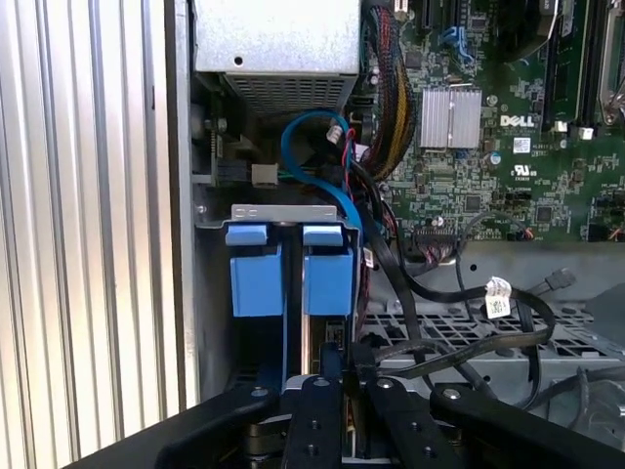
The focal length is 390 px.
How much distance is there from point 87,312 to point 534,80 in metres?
0.404

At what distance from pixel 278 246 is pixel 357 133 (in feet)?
0.459

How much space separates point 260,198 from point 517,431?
0.168 m

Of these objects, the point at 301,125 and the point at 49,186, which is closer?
the point at 301,125

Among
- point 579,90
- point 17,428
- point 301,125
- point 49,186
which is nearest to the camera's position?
point 301,125

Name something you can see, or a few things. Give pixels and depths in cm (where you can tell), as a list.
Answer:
- cage (284, 209): 16.1 cm
- flat black disk wire (460, 356)

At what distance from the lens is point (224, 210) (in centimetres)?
18.7

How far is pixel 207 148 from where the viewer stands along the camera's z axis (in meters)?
0.178

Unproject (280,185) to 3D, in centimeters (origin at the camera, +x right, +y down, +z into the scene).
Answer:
(-1.9, -3.1, 22.4)

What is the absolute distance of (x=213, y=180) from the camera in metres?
0.172

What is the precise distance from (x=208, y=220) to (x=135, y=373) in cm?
23.5

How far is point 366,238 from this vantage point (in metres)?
0.211

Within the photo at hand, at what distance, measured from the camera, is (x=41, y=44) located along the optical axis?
11.80 inches

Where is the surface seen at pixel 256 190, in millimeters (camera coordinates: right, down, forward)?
(-32, -28, 219)

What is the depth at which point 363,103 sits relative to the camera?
27.8 centimetres

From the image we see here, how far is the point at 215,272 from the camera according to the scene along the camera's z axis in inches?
7.57

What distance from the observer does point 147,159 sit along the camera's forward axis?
1.029ft

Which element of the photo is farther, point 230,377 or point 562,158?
point 562,158
